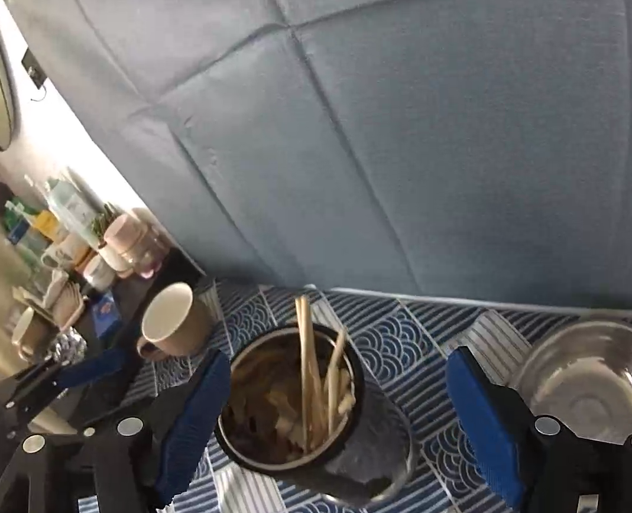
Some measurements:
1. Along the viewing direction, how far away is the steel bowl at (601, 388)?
Its depth is about 24.5cm.
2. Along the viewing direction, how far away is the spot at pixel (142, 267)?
Its depth is about 57.3cm.
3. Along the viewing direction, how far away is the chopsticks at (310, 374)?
Its depth is about 24.5cm.
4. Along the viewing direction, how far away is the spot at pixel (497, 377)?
Its depth is about 31.4cm.
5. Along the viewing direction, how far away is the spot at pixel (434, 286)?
Its depth is about 38.0cm.
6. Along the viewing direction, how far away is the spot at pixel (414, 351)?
Its depth is about 37.5cm.
